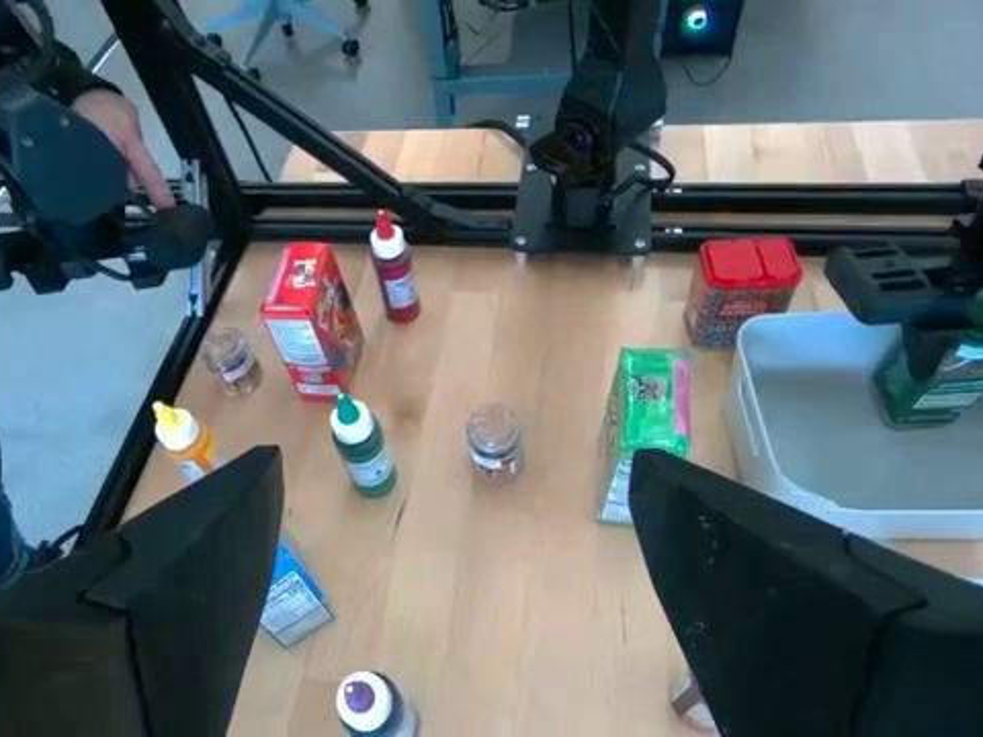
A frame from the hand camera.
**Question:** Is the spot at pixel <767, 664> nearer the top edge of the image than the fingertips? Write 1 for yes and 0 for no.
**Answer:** 0

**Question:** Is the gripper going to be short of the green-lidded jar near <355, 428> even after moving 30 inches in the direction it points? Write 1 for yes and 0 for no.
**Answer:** 0

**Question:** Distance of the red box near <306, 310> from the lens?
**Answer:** around 19.1 inches

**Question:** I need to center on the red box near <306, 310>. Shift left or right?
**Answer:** left

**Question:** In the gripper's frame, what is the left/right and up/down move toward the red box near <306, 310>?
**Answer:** left by 3.1 inches, then down by 3.0 inches

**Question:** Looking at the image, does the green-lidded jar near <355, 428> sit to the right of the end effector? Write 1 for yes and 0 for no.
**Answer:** 0

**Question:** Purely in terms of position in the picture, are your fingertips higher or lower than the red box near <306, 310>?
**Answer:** lower

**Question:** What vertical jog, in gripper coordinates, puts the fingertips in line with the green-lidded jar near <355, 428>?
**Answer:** down by 5.6 inches

